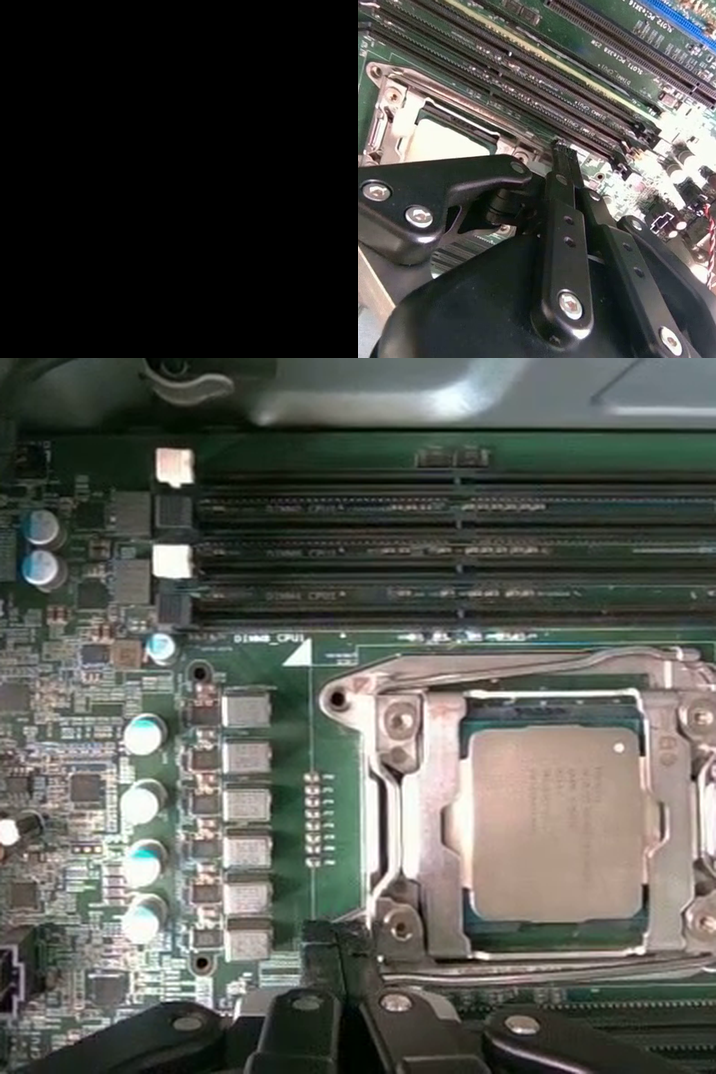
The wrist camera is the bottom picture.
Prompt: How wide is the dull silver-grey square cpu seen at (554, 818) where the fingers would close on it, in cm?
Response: Just about 4.0 centimeters.

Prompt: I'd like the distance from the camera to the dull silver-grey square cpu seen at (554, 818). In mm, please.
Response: Looks like 158 millimeters.

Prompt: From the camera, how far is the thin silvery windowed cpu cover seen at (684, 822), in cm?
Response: Looks like 16.0 centimeters.

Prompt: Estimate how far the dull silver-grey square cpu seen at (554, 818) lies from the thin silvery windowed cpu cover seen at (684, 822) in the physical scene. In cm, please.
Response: About 3.1 centimeters apart.

